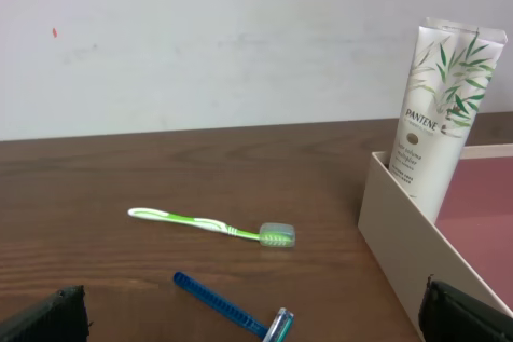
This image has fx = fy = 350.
depth reading for the white Pantene tube: 25.3 centimeters
farther of the blue razor and the green toothbrush: the green toothbrush
true distance the blue razor seen at [272, 334] to the white Pantene tube seen at [458, 48]: 25.1 centimeters
the white Pantene tube major axis length: 13.0 centimeters
the white Pantene tube span across: 5.4 centimeters
